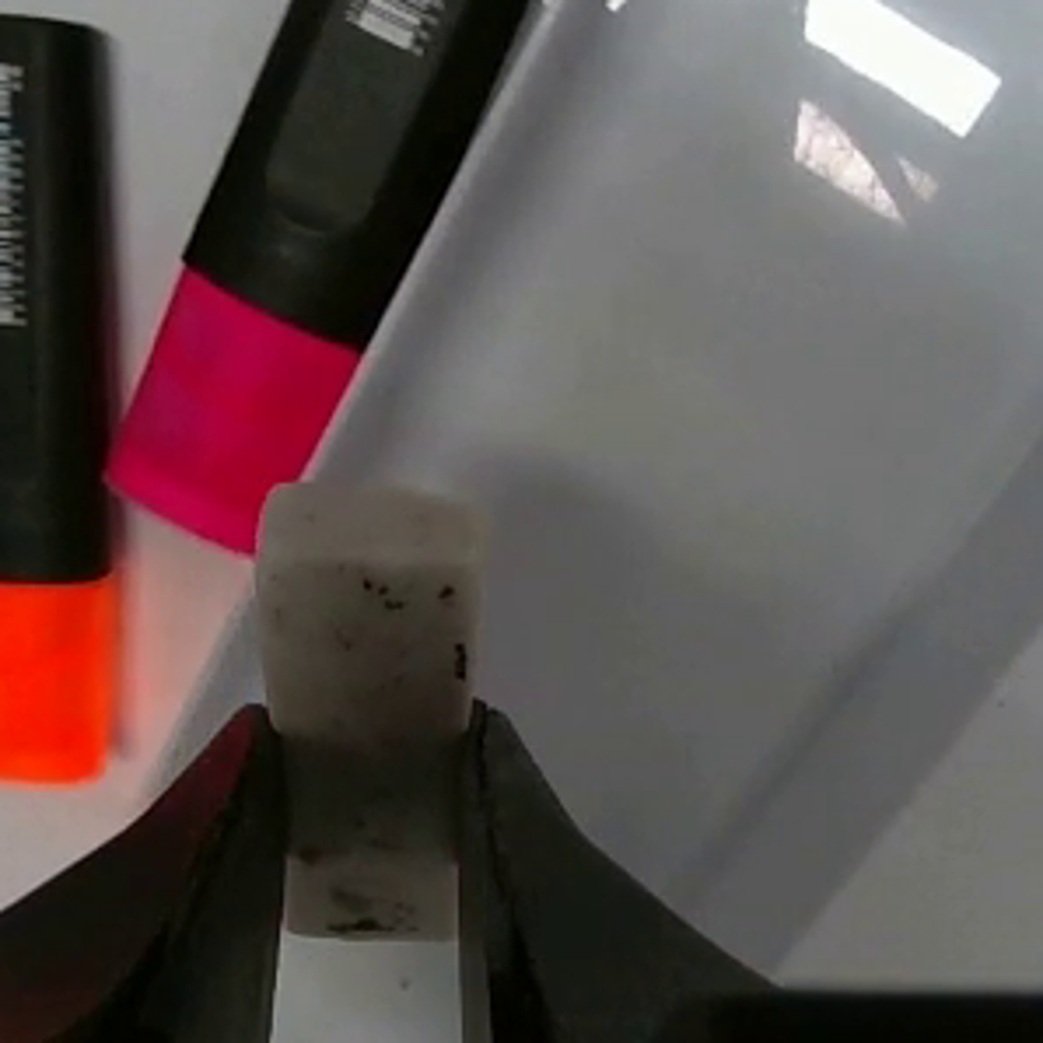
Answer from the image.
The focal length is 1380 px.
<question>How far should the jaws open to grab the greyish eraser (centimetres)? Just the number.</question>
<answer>2.1</answer>
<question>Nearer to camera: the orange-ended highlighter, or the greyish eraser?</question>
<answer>greyish eraser</answer>
